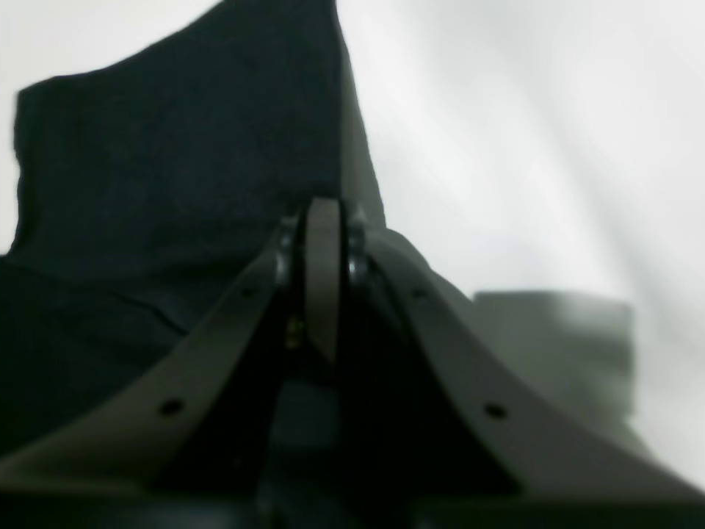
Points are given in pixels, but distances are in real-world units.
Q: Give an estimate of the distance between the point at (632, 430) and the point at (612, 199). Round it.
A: 9 centimeters
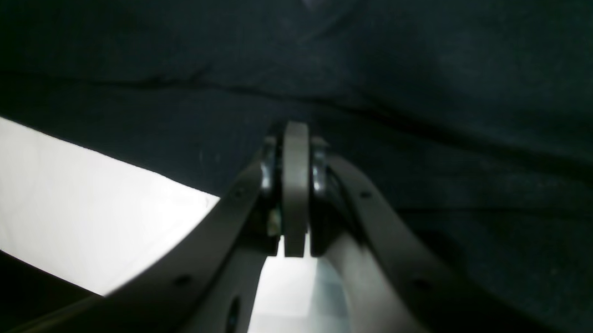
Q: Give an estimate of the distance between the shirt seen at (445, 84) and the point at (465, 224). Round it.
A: 6 centimeters
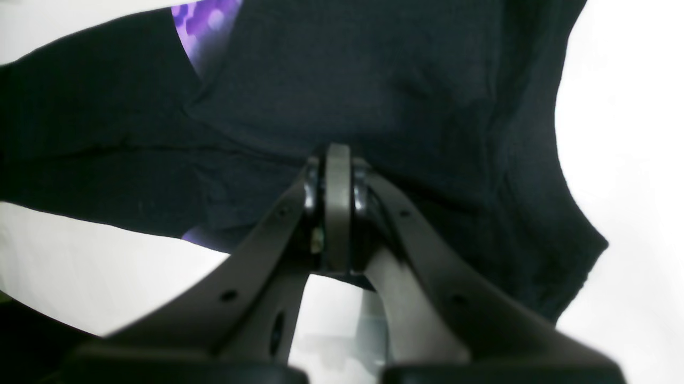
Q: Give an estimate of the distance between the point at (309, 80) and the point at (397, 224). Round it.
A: 13 centimeters
